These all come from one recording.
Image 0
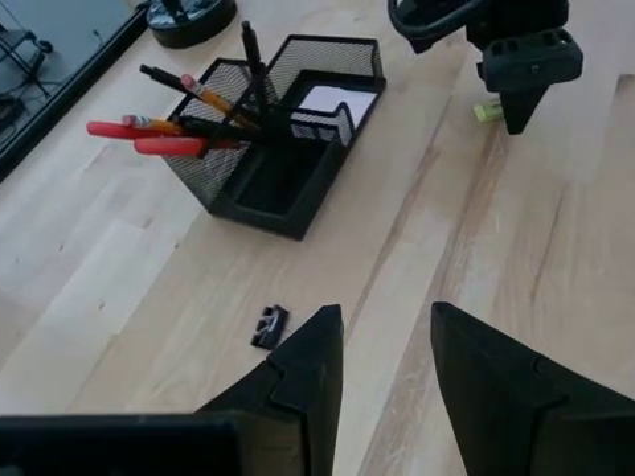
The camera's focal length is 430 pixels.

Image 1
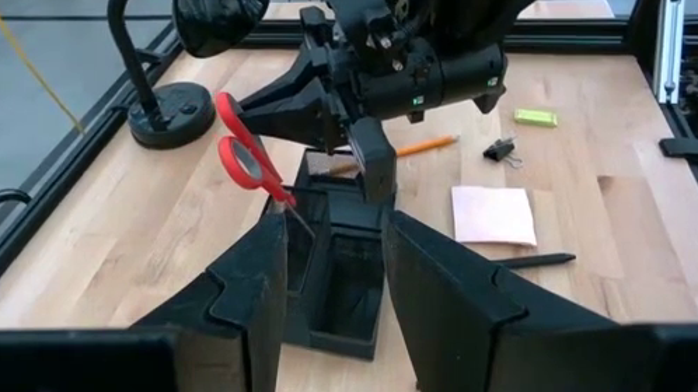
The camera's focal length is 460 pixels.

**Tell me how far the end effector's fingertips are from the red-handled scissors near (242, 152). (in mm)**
About 210 millimetres.

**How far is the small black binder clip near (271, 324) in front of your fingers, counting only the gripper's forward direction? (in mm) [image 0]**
About 188 millimetres.

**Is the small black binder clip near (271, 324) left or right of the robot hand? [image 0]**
Left.

